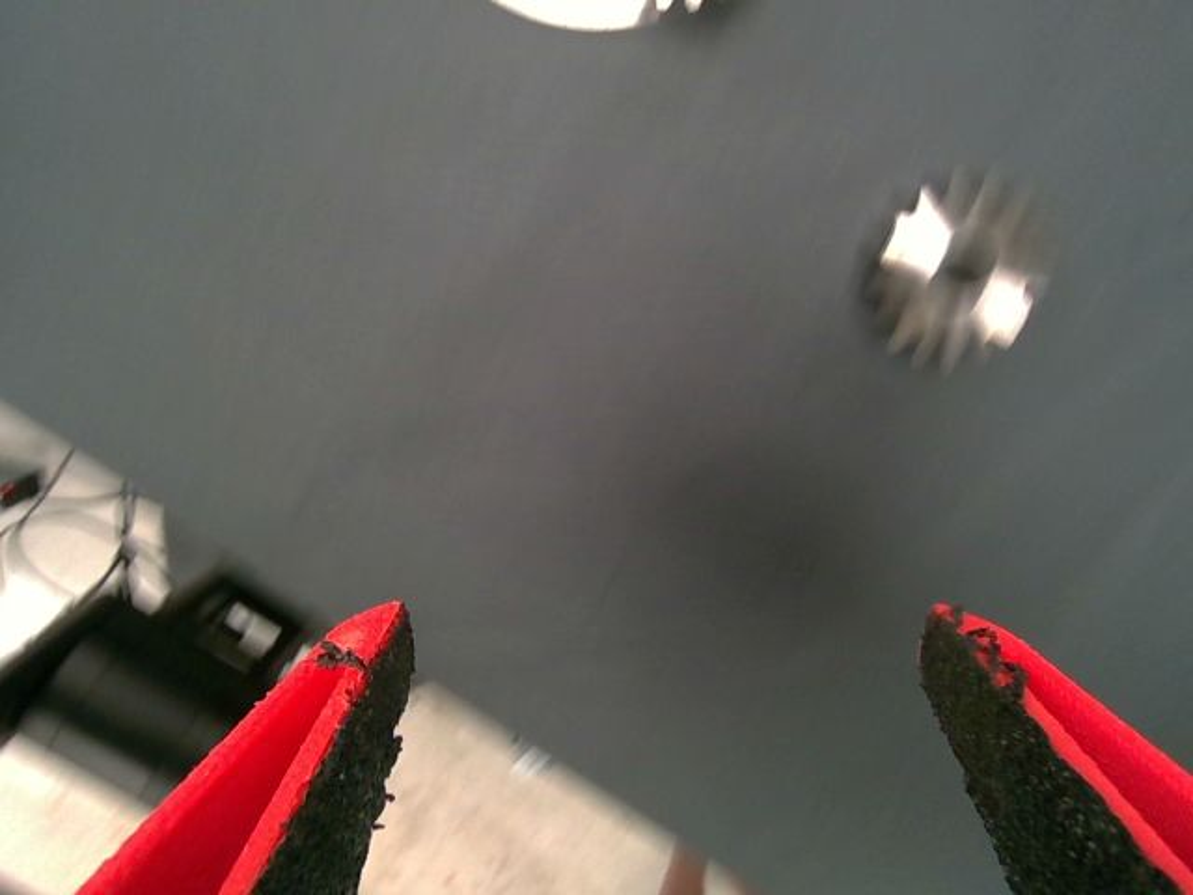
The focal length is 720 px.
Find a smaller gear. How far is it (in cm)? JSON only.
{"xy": [959, 271], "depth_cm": 23.4}
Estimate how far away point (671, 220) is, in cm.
23.4
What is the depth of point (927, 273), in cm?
23.6
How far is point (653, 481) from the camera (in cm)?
26.9
